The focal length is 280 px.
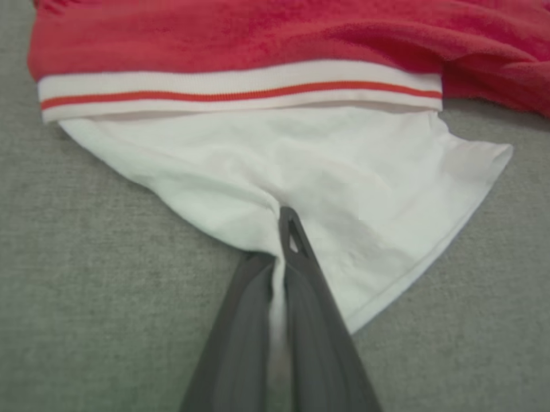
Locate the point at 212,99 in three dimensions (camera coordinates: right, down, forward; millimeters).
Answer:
(-26, -44, 114)

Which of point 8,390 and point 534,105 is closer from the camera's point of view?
point 8,390

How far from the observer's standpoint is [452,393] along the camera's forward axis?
0.088 meters

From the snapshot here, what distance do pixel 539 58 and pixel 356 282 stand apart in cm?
14.9

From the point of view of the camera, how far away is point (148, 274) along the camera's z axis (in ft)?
0.298

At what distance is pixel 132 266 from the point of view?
3.59 inches

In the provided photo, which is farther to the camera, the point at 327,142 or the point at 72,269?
the point at 327,142

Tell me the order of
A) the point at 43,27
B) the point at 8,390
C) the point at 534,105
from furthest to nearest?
the point at 534,105, the point at 43,27, the point at 8,390

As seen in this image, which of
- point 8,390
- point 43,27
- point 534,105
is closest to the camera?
point 8,390

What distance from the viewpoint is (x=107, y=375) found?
3.09 inches

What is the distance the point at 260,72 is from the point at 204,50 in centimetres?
2.4

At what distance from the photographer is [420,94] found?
122mm

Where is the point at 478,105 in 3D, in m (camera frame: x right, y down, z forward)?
(0.111, -0.056, 0.146)

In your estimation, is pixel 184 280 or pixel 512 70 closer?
pixel 184 280

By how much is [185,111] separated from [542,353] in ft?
0.532

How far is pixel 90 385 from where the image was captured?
7.7 centimetres

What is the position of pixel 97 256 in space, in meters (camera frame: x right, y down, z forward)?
(-0.057, 0.016, 0.091)

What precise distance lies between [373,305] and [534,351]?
0.065 metres

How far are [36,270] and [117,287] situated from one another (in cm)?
2.5

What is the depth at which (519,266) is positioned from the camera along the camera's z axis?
10.6 centimetres

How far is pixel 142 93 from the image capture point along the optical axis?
0.103 meters

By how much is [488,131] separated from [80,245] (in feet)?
0.610

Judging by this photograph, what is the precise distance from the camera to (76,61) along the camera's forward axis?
98 millimetres
